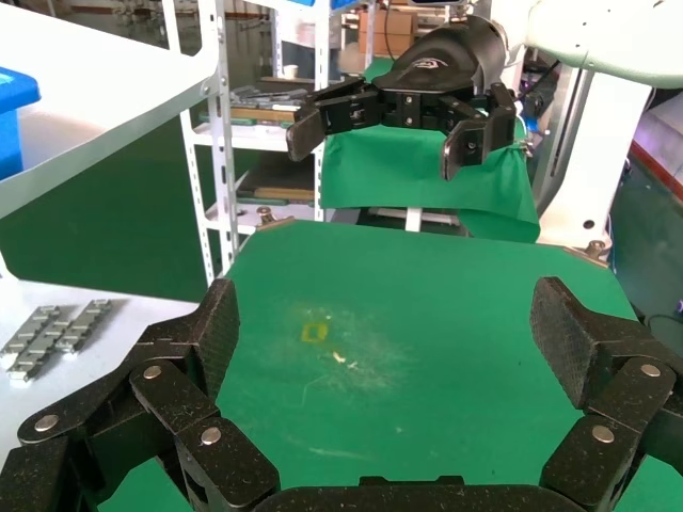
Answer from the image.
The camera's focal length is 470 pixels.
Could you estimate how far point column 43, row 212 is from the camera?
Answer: 237.6 cm.
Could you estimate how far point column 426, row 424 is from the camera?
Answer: 47.8 cm.
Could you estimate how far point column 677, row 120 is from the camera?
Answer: 306.3 cm.
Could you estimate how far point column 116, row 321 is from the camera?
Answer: 73.3 cm.
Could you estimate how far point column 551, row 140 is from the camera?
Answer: 182.0 cm.
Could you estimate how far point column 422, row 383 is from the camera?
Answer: 52.3 cm.
